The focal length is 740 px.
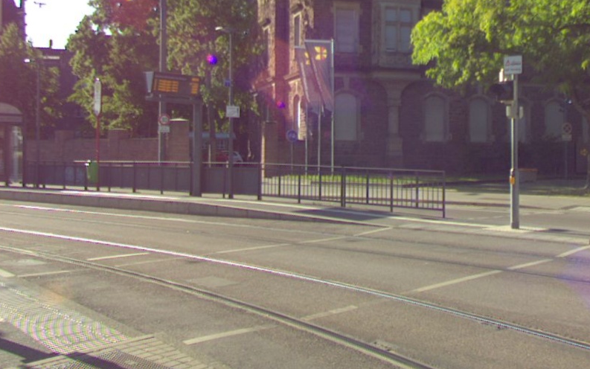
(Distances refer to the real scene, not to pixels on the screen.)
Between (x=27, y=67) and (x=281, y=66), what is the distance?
18.9 meters

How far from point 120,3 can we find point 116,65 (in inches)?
237

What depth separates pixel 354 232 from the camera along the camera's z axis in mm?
13628

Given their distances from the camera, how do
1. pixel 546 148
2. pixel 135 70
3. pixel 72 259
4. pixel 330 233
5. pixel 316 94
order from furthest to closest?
pixel 135 70 → pixel 546 148 → pixel 316 94 → pixel 330 233 → pixel 72 259

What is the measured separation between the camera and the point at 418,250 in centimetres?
1086

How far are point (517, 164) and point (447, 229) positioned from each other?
29.4m

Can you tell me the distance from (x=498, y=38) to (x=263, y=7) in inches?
1038

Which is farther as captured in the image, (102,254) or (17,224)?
(17,224)

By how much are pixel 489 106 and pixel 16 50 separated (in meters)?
32.6

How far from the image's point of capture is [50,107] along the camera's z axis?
54.2 meters

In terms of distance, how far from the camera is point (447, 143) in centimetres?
4332

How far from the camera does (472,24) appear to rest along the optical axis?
87.8 feet

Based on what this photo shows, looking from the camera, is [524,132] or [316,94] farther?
[524,132]

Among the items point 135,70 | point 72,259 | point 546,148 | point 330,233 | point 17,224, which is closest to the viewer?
point 72,259

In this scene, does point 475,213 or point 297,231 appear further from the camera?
point 475,213

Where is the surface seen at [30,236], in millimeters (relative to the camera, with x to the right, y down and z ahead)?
(-4560, 853, 13290)

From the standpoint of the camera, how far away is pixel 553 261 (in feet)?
31.4

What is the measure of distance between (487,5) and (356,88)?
1770cm

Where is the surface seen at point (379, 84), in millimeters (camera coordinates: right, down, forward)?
(4867, -5584, 42070)

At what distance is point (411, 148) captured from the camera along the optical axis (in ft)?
140

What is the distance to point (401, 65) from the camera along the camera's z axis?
41.1m

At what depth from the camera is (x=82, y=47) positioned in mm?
60656

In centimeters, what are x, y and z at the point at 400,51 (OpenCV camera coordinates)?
(599, -727, 4124)
